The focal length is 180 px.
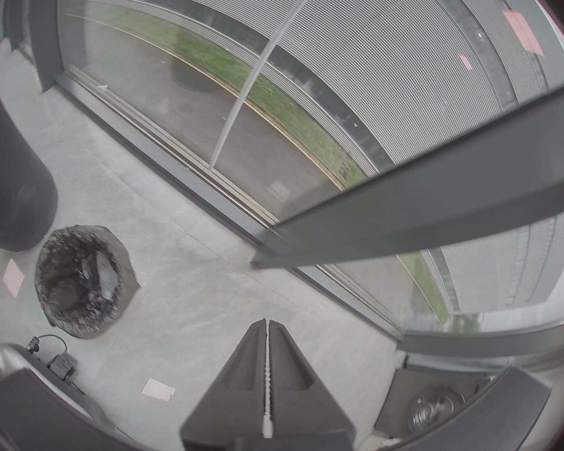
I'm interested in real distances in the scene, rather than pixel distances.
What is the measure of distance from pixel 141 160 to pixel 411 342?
2066 mm

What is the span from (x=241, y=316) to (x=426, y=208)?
0.647 metres

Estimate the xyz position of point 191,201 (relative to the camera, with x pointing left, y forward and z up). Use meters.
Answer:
(0.335, 0.605, 0.091)

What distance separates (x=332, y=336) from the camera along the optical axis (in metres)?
0.824

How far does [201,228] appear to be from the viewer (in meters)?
0.606

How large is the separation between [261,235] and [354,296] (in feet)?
2.130

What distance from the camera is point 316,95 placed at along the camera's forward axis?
0.920 ft

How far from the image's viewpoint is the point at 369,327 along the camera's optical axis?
101.4 cm

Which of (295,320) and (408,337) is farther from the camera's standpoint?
(408,337)

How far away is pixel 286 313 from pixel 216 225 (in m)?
0.469

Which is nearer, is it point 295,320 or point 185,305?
point 185,305

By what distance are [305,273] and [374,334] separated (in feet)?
2.675

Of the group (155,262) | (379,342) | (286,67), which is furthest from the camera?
(379,342)

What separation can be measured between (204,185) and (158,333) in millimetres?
546

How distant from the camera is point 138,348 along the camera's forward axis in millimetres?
385

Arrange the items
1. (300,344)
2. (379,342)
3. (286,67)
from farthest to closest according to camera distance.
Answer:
(379,342) > (300,344) > (286,67)

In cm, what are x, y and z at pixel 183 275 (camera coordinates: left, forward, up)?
(33.4, 53.6, -17.2)

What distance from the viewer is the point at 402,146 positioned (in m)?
0.286

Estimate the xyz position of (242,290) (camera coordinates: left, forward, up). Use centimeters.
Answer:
(14.9, 63.7, -24.8)

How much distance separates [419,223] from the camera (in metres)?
0.221

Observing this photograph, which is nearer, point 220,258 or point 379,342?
point 220,258

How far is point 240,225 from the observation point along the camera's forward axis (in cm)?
64.8

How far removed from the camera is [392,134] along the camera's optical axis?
0.913 ft
